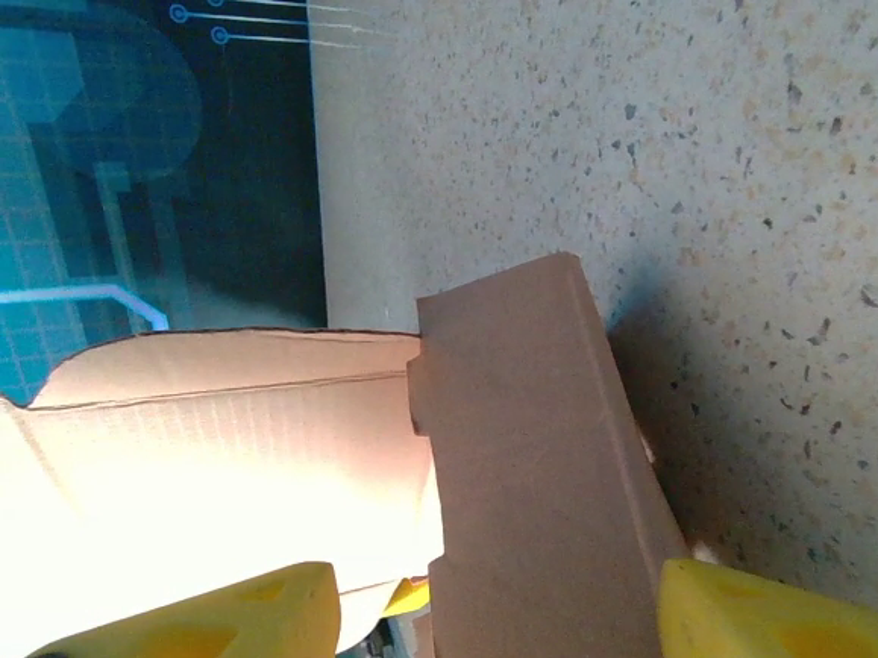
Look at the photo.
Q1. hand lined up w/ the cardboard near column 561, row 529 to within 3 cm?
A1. yes

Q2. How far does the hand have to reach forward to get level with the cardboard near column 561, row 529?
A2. 1.9 cm

